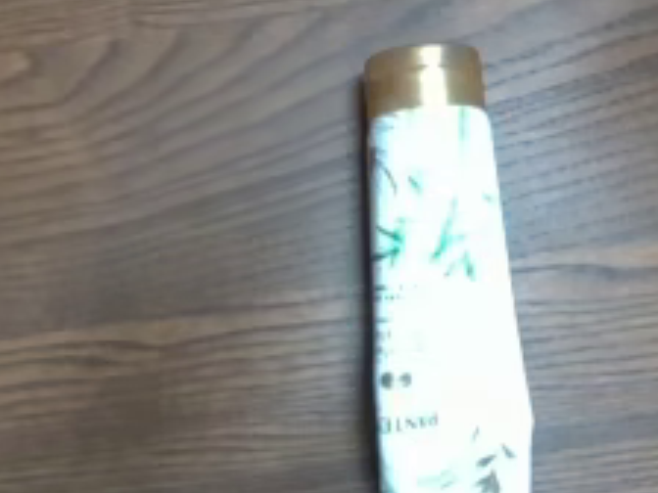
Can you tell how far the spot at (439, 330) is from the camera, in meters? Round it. 0.36 m
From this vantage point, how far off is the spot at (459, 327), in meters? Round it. 0.36 m
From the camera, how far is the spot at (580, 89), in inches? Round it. 16 in
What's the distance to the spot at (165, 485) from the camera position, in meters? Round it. 0.40 m
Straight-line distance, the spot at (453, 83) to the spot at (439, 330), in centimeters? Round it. 10 cm
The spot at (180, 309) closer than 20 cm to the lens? No
